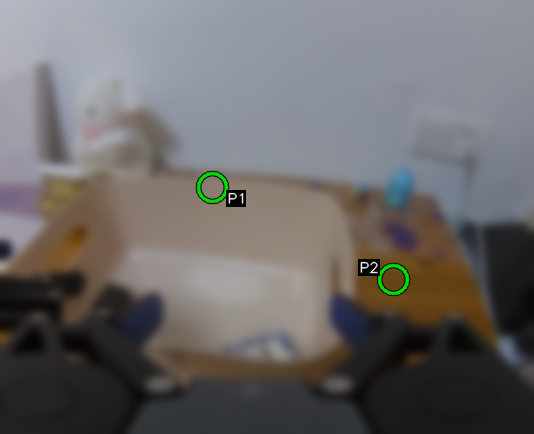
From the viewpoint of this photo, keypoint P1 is 33.5 centimetres away.
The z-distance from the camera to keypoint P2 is 37.2 centimetres.
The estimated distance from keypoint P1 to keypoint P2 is 26.1 centimetres.
